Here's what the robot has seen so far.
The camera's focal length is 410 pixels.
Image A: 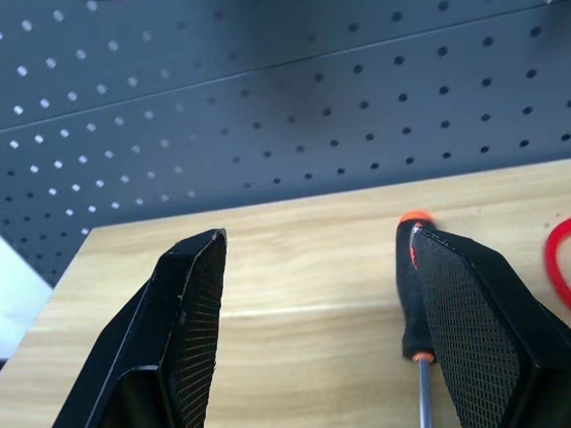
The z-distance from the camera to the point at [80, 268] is 32.9 cm.
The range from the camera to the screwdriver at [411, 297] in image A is 21.8 cm.
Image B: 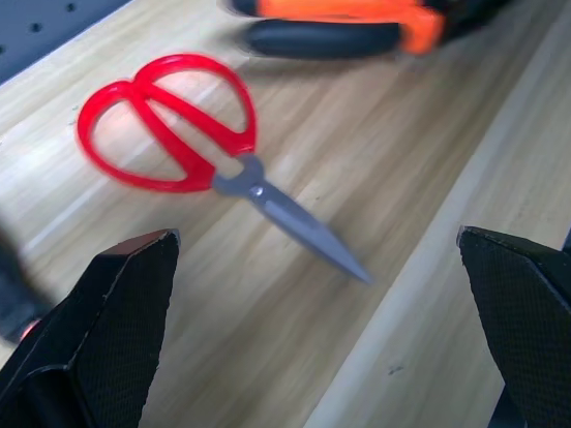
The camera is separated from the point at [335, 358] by 17.2 cm.
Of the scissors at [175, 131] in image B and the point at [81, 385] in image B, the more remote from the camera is the scissors at [175, 131] in image B.
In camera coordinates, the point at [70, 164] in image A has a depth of 36.3 cm.
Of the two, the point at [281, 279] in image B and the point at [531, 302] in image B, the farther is the point at [281, 279] in image B.
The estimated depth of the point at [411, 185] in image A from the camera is 30.8 cm.
